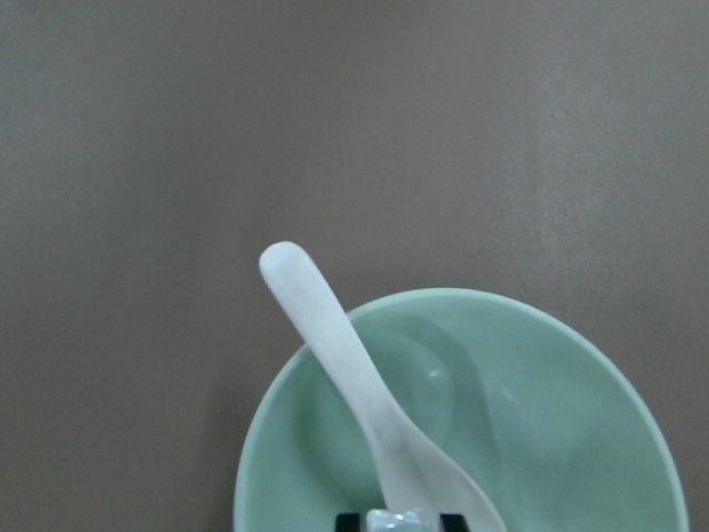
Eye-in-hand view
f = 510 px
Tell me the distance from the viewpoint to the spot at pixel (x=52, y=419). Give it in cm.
roughly 22.3 cm
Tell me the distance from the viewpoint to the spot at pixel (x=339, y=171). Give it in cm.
roughly 26.5 cm
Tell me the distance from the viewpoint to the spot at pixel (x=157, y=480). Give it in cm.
roughly 21.2 cm
